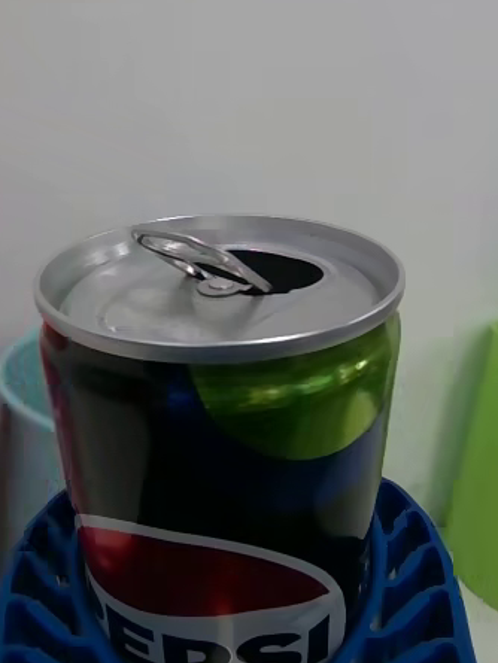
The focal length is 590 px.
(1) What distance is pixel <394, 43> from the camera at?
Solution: 0.393 m
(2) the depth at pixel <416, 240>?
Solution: 0.465 m
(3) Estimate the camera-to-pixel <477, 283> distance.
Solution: 0.513 m
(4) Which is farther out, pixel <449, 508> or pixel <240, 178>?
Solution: pixel <449, 508>
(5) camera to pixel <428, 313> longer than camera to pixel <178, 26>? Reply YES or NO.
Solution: YES
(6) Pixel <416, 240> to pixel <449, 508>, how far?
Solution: 0.276 m
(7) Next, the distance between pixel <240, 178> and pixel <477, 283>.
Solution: 0.252 m
